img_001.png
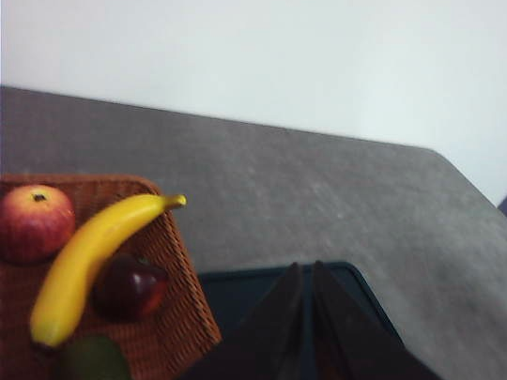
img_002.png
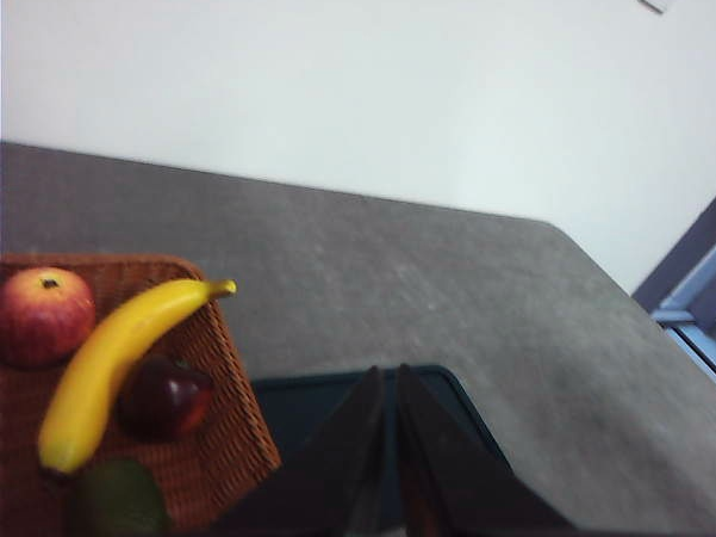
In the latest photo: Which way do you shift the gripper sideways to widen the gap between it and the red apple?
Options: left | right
right

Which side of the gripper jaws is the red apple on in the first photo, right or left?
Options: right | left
left

